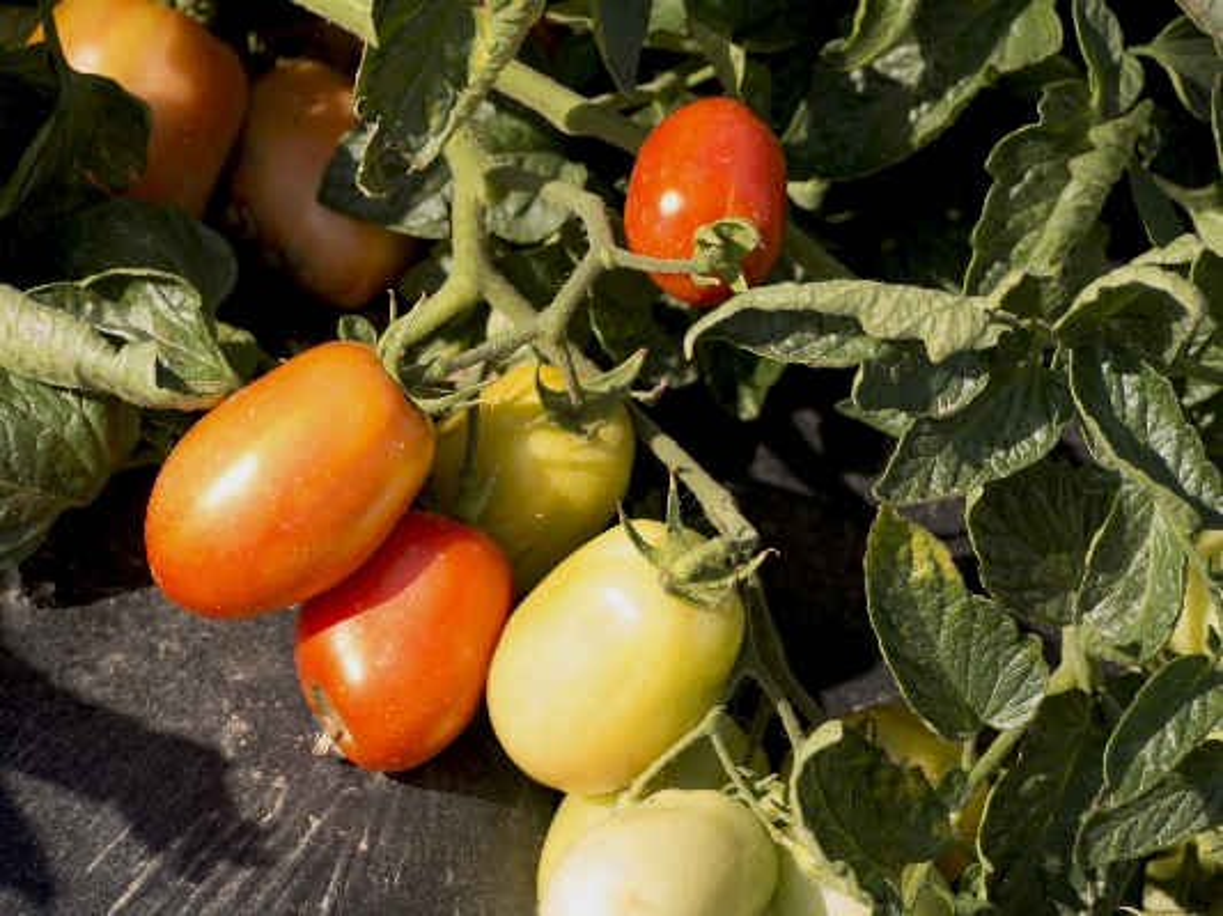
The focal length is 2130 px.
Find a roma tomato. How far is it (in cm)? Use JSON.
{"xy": [287, 485], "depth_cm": 47.8}
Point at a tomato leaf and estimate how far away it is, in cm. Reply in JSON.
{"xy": [854, 301], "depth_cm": 45.9}
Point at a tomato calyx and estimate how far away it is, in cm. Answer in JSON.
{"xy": [691, 561], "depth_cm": 48.6}
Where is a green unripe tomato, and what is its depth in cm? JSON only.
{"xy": [606, 666], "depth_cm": 49.0}
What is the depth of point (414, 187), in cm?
58.4
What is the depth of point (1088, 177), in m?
0.519
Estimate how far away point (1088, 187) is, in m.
0.520
